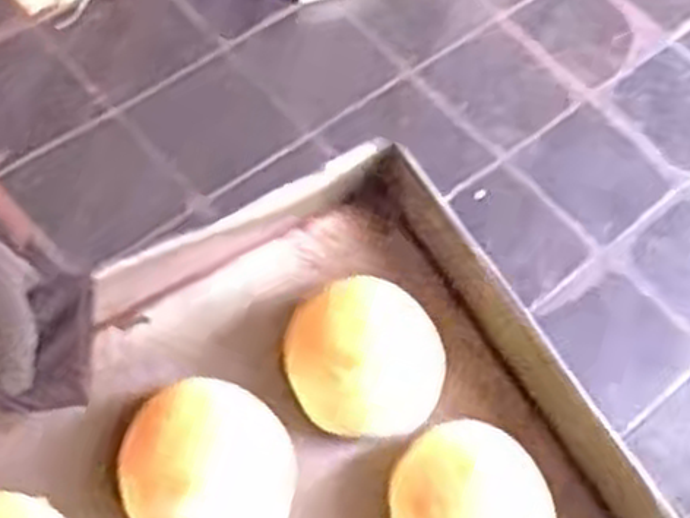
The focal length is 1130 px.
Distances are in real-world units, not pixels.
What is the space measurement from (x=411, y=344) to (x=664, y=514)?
7.17 inches

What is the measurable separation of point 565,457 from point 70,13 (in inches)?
51.50

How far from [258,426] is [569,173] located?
1.154 meters

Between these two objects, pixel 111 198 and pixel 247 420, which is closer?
pixel 247 420

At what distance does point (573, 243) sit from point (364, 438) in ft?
3.379

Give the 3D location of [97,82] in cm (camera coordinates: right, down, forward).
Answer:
(-37.6, -26.8, 170.8)

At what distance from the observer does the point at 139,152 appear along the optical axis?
65.93 inches

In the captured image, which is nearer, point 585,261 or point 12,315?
point 12,315

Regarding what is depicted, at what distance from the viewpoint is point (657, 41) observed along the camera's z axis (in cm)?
190.2

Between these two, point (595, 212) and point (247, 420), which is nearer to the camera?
point (247, 420)

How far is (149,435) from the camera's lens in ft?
2.144

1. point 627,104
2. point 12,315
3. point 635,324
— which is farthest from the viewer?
point 627,104

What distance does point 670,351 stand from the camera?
1611 millimetres

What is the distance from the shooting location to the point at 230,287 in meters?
0.751

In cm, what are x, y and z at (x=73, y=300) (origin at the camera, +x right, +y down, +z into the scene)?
(-16.0, 2.4, 66.4)

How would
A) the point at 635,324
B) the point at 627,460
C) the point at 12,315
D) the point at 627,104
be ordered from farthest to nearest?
the point at 627,104 → the point at 635,324 → the point at 627,460 → the point at 12,315

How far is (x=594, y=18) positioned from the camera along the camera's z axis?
1.896 meters

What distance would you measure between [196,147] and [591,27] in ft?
2.291

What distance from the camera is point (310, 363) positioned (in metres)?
0.693

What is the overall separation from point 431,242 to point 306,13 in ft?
3.720

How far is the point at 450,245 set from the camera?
732mm

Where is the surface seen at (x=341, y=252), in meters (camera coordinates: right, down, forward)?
(-0.002, -0.004, 0.767)

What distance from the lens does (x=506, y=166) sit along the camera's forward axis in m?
1.713
